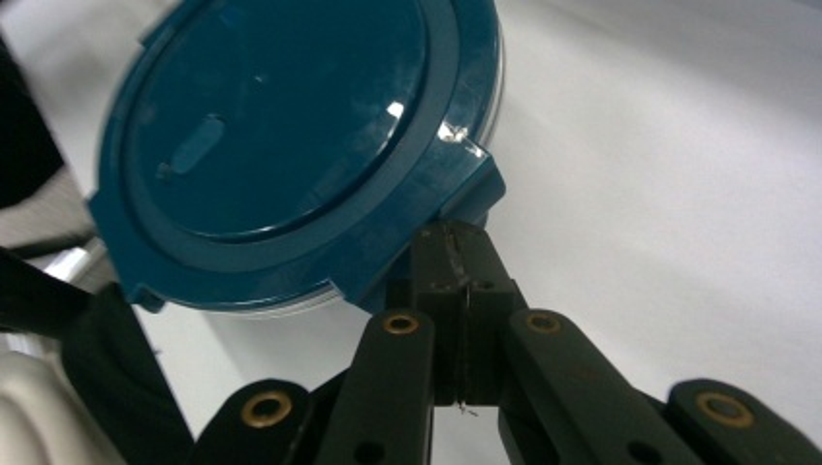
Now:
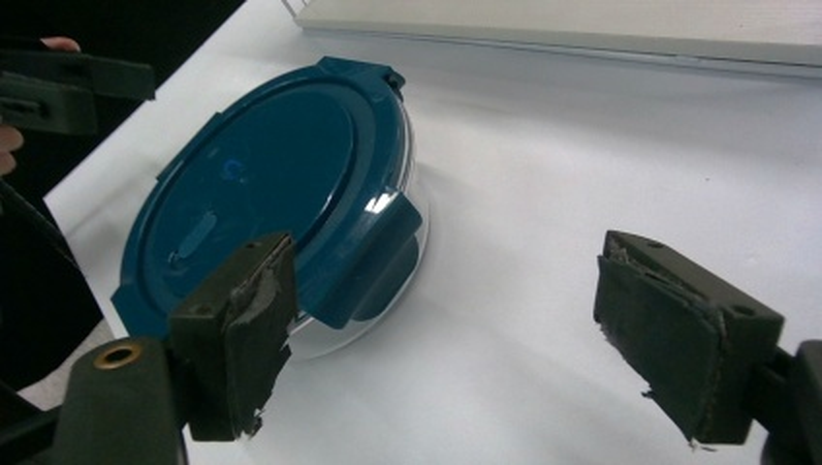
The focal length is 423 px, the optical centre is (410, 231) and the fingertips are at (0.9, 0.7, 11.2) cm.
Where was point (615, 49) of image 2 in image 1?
out of view
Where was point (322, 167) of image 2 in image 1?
[378, 82]
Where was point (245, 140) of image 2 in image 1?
[265, 18]
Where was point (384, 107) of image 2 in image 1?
[473, 10]
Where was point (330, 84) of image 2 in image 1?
out of view
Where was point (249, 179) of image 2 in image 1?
[269, 77]
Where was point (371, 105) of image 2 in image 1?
[452, 2]
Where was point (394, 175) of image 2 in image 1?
[482, 124]
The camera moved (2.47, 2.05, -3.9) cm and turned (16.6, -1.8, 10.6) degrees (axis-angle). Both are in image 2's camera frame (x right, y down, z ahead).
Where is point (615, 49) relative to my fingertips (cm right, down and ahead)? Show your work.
Match in image 1: out of view, so can't triangulate
Depth by eye ≈ 21.4 cm
Right of the camera ≈ 10.5 cm
Down from the camera ≈ -9.3 cm
Offset = (right, down, depth) − fingertips = (10.5, -9.3, 21.4) − (0.9, 0.7, 11.2) = (9.6, -10.0, 10.2) cm
Would closing now pinch that exact spot? no
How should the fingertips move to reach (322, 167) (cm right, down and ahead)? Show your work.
Match in image 1: (378, 82)
Lens distortion: small
With the camera's turn undone = (378, 82) rotated by (-16.6, 1.8, -10.6) degrees = (378, 216)
Shift in x = 378 − 322 = 56 px
Pixels from centre = 378 − 410 = -32 px
Depth = (focal length × move right − pixels from centre × move ahead) / shift = (423 × 2.47 − (-32) × (-3.9)) / 56 = (1044.81 − 124.8) / 56 = 920.01 / 56 = 16.4 cm
Right of the camera = (x − centre x) × depth / focal length = (322 − 410) × 16.4 / 423 = -3.4 cm
Down from the camera = (y − centre y) × depth / focal length = (167 − 231) × 16.4 / 423 = -2.5 cm
Offset = (right, down, depth) − fingertips = (-3.4, -2.5, 16.4) − (0.9, 0.7, 11.2) = (-4.3, -3.2, 5.2) cm
Would closing now pinch that exact spot? no
